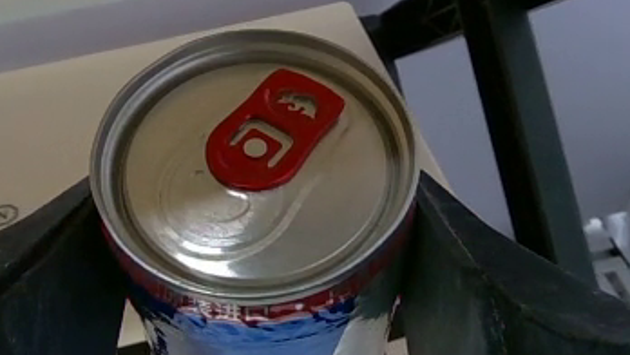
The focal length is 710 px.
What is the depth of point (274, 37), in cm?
12.9
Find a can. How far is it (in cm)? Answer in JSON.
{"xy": [252, 163], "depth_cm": 11.2}
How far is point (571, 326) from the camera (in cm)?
6.9
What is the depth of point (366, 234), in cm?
10.7
